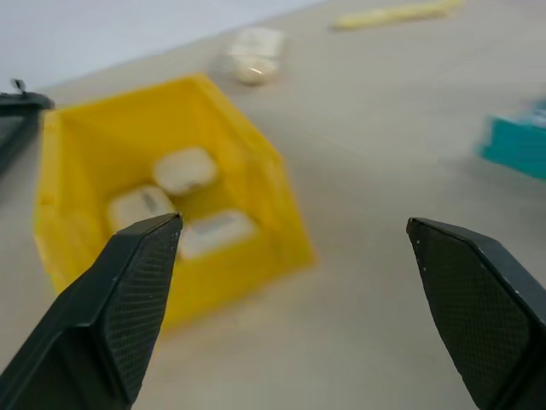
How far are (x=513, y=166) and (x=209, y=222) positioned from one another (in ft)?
0.828

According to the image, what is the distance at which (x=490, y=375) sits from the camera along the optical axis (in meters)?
0.064

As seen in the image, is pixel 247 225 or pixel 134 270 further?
pixel 247 225

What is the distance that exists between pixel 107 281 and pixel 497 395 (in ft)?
0.250

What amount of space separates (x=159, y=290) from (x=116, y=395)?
24mm

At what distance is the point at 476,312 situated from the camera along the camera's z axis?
6.9 centimetres

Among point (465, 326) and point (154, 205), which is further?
point (154, 205)

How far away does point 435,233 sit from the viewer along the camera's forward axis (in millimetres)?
86

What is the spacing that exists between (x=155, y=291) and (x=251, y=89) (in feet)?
1.348

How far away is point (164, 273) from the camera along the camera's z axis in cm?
8.4

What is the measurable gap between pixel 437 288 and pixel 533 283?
0.90 inches

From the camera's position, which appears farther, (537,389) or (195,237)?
(195,237)

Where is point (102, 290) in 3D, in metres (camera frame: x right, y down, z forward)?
(-0.031, 0.015, 0.060)

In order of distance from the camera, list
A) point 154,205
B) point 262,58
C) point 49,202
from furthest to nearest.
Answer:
1. point 262,58
2. point 154,205
3. point 49,202

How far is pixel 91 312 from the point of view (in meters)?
0.056

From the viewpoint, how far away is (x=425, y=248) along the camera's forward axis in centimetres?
9.0

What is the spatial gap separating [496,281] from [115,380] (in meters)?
0.075

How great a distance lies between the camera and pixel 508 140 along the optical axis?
27.1 centimetres

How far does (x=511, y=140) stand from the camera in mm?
268

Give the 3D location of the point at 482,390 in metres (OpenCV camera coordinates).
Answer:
(0.042, 0.037, 0.066)

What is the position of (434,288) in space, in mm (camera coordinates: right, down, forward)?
(41, 21, 84)

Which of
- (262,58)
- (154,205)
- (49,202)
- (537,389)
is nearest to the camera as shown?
(537,389)

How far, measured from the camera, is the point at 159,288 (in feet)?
0.262
